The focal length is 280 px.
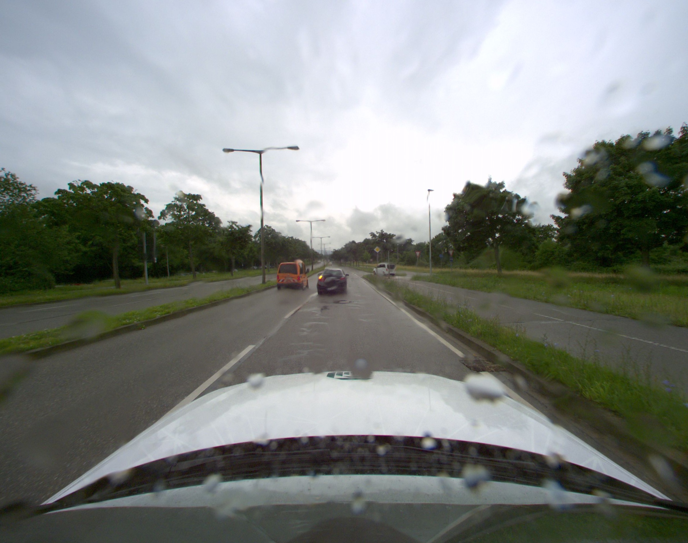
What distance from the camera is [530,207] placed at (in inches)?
1187

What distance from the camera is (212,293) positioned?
43.8ft

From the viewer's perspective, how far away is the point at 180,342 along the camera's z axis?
5.82 meters

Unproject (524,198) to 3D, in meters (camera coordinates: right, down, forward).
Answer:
(18.62, -7.45, 28.55)

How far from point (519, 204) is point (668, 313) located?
2649 centimetres

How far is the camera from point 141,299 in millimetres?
15930

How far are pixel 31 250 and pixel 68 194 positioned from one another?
659 cm

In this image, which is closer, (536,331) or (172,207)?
(536,331)

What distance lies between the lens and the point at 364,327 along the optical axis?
683 centimetres

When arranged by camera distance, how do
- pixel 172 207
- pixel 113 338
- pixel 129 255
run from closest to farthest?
pixel 113 338, pixel 172 207, pixel 129 255

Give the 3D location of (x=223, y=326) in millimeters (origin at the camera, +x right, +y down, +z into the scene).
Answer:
(-3148, 1415, 7317)

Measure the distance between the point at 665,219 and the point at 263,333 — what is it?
28.7 meters

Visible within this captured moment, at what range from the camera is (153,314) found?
7918 mm

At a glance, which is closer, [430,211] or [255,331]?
[255,331]

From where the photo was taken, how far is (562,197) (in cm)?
2546

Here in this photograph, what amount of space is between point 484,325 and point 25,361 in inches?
310

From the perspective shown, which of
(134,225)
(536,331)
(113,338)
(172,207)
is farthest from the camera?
(172,207)

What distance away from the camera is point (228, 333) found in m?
6.53

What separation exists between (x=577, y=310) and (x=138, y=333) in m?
11.2

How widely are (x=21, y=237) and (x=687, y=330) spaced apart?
1576 inches

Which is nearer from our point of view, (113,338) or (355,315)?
(113,338)

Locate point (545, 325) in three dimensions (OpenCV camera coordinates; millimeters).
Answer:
(4361, 1144, 6057)

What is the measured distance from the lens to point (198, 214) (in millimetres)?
33968
